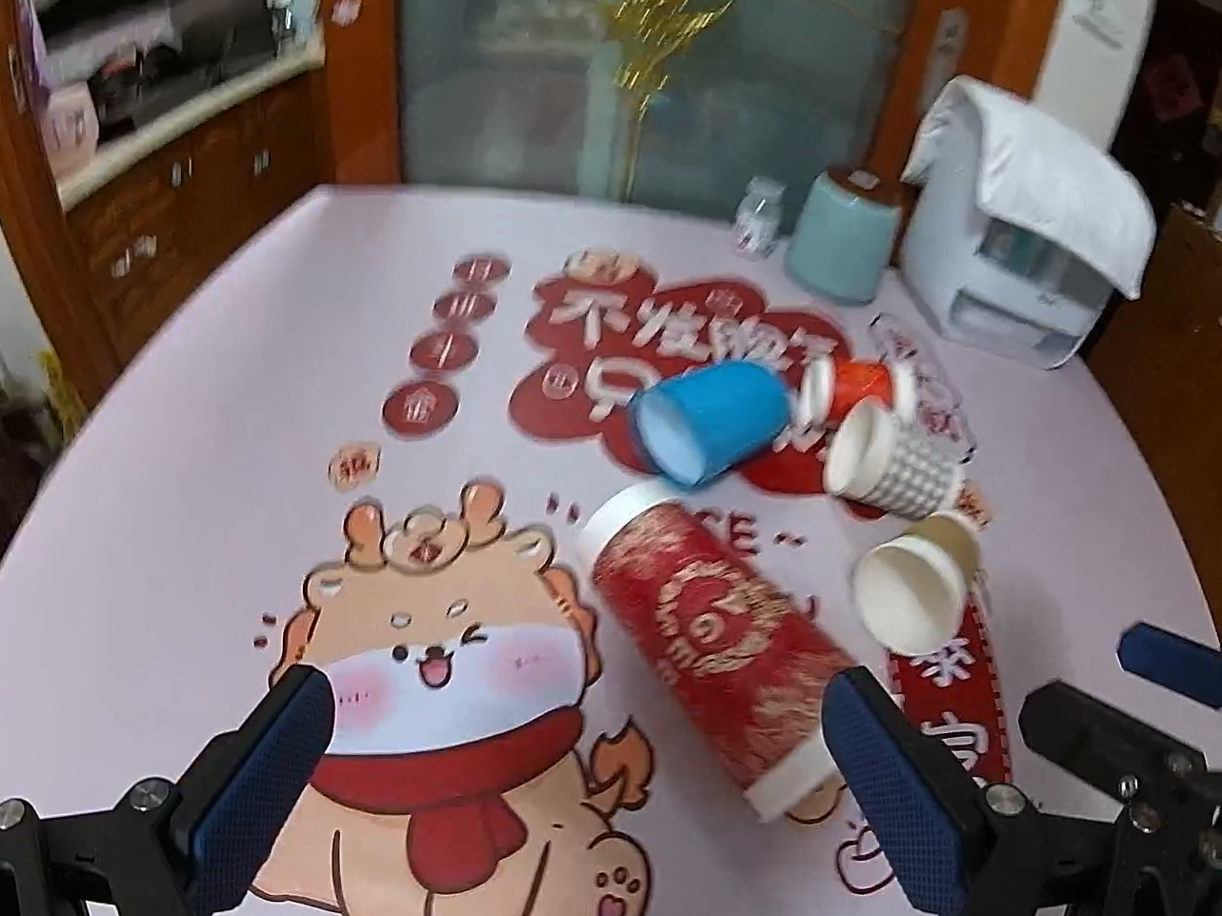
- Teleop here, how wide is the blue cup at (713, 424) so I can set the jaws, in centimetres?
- 6.9cm
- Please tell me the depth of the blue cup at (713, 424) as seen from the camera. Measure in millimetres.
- 354mm
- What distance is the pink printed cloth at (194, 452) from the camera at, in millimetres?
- 374mm
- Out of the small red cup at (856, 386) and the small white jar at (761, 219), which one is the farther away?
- The small white jar
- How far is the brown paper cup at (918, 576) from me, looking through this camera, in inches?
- 11.7in
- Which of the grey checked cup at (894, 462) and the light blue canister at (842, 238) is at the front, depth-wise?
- The grey checked cup
